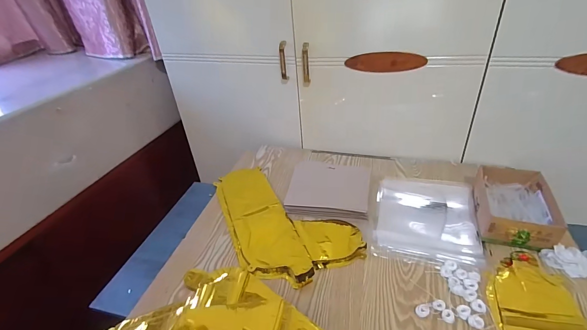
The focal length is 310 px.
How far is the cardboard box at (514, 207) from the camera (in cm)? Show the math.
Edge pixels: (474, 210), (560, 210)
Real span: about 18.2 cm
Span in pixels = 560 - 474 = 86 px
Distance from the camera = focal length * real span / span in pixels = 310 * 18.2 / 86 = 65.6 cm
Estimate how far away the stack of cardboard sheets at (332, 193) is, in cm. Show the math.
Edge pixels: (288, 186), (368, 193)
Real span: about 20.2 cm
Span in pixels = sqrt((368 - 288)^2 + (193 - 186)^2) = 80 px
Distance from the camera = focal length * real span / span in pixels = 310 * 20.2 / 80 = 78.3 cm
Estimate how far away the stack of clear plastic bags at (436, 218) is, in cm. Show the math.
Edge pixels: (374, 232), (477, 232)
Real span: about 23.9 cm
Span in pixels = 477 - 374 = 103 px
Distance from the camera = focal length * real span / span in pixels = 310 * 23.9 / 103 = 71.9 cm
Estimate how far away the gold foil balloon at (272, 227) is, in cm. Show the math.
Edge pixels: (215, 182), (349, 263)
Real span: about 36.9 cm
Span in pixels = sqrt((349 - 215)^2 + (263 - 182)^2) = 157 px
Distance from the camera = focal length * real span / span in pixels = 310 * 36.9 / 157 = 72.9 cm
